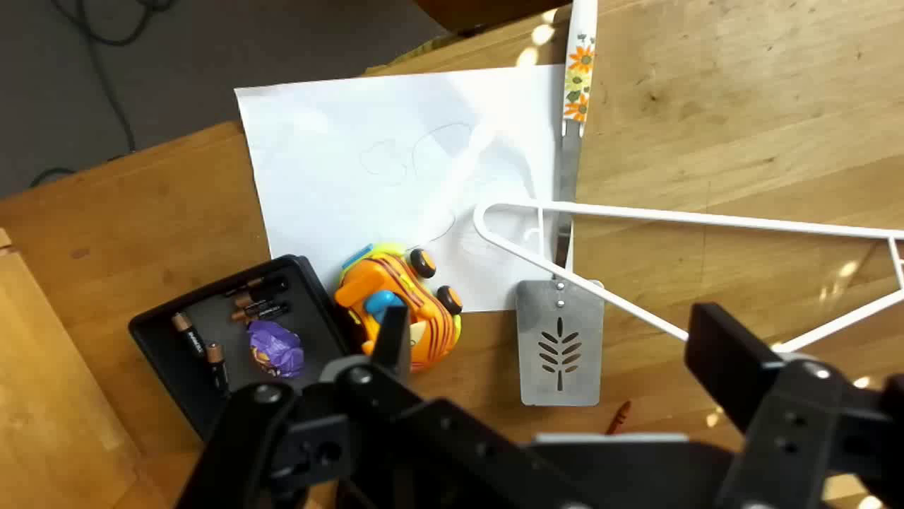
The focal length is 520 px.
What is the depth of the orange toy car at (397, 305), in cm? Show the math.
Physical span ≈ 11.7 cm
Edge pixels: (358, 252), (437, 360)
Span in pixels = sqrt((437 - 358)^2 + (360 - 252)^2) = 134 px
Depth = focal length * physical span / span in pixels = 520 * 11.7 / 134 = 45.4 cm
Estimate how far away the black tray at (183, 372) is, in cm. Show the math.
Physical span ≈ 17.3 cm
Edge pixels: (163, 382), (327, 295)
Span in pixels = sqrt((327 - 163)^2 + (382 - 295)^2) = 186 px
Depth = focal length * physical span / span in pixels = 520 * 17.3 / 186 = 48.4 cm
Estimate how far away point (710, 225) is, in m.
0.45
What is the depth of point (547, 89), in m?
0.42
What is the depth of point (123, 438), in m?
0.54
